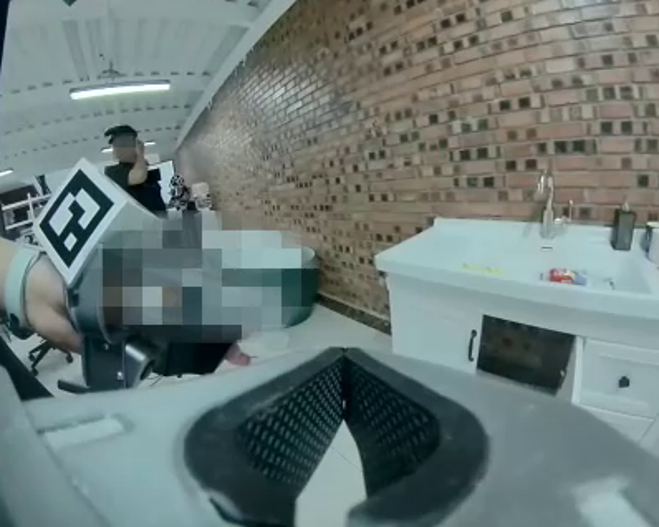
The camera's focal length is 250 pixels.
Operator: How far is the spot at pixel (383, 375) to the spot at pixel (533, 158)? In cm, please. Tell me briefly.
Robot: The distance is about 109 cm.
Operator: Need depth of the spot at pixel (383, 375) from the camera. In cm, please. Tell me briefly.
Robot: Close to 9 cm.
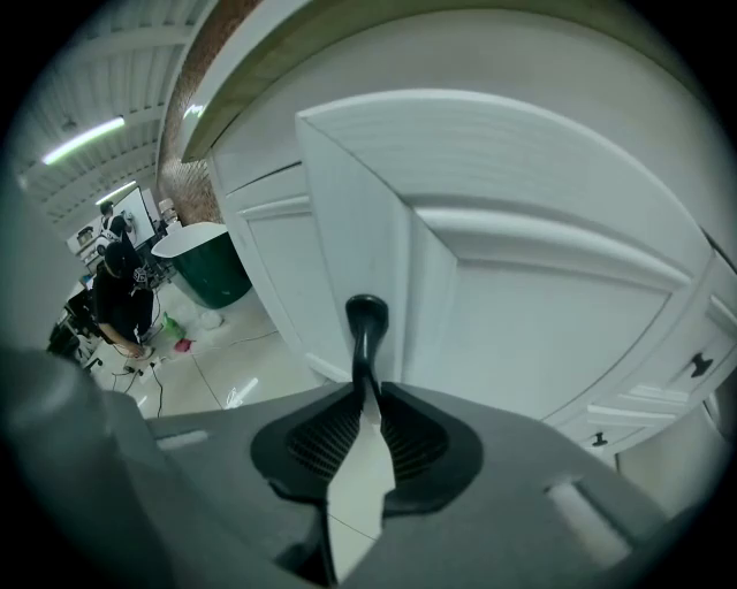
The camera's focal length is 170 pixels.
Operator: How far is the spot at pixel (477, 345) to the spot at pixel (247, 167)? In cm, please. Tell me briefly.
Robot: The distance is about 32 cm.
Operator: Need depth of the spot at pixel (522, 236) from the camera. In cm, please. Tell me briefly.
Robot: Close to 8 cm.
